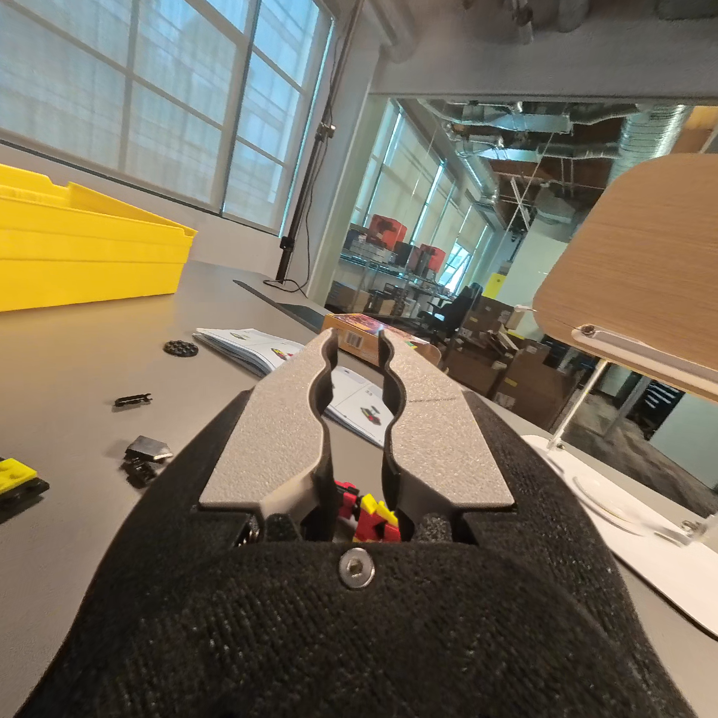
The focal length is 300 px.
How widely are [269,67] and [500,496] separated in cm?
382.3

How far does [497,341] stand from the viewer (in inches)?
108.00

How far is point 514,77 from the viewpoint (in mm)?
2367

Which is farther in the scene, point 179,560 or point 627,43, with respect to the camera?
point 627,43

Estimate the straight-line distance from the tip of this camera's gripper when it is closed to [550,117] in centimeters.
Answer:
404.2

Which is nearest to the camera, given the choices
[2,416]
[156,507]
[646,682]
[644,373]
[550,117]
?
[646,682]

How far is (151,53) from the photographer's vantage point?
2.117 m

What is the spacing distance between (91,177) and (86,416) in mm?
2874

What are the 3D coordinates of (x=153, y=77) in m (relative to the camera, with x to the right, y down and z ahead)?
(-1.484, -2.036, 2.180)

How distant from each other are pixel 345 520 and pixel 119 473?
0.445 feet

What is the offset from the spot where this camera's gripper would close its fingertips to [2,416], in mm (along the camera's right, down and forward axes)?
(-212, 47, 26)

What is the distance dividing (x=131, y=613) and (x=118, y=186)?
309.9 cm

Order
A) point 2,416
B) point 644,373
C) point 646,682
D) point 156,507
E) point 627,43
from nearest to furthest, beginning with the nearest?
1. point 646,682
2. point 156,507
3. point 2,416
4. point 644,373
5. point 627,43

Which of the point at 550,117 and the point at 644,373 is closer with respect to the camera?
the point at 644,373

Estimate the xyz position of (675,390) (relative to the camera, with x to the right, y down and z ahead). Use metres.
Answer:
(3.929, 0.392, 3.739)

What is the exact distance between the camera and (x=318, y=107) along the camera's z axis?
10.264 ft

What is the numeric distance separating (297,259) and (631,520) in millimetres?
3753

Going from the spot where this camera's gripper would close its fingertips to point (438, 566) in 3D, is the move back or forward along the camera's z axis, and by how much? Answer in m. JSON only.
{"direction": "back", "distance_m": 0.103}

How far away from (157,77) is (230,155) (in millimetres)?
671

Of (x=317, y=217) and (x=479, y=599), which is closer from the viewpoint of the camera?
(x=479, y=599)

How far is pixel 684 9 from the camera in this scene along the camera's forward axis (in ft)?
5.827

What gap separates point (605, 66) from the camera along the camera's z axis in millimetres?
2053

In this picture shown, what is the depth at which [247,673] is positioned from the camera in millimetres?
40

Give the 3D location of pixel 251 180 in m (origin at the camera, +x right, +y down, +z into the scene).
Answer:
(-1.079, -1.789, 3.013)

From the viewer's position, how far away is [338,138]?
3.182m

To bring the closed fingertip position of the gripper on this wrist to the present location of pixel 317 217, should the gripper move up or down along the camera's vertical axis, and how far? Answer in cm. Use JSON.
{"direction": "up", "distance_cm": 159.3}

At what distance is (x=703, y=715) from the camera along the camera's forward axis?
0.161m
